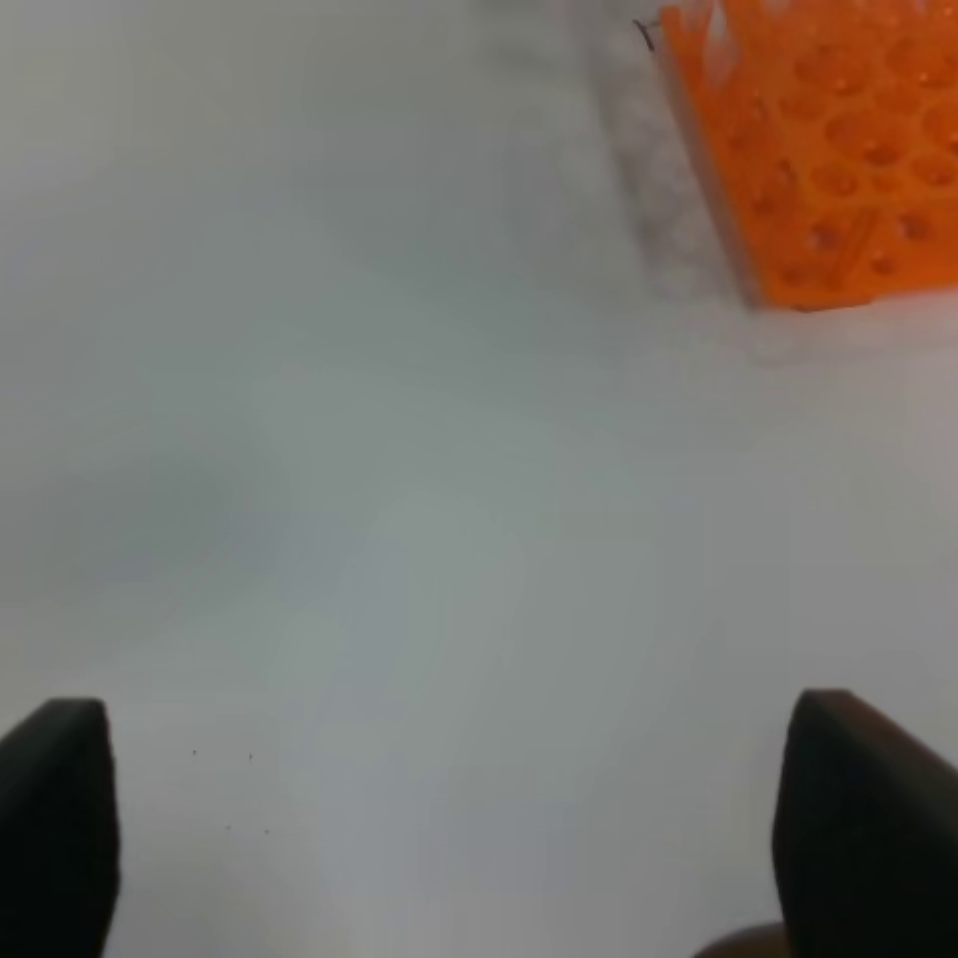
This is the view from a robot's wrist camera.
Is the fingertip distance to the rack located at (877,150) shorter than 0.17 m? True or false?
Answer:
False.
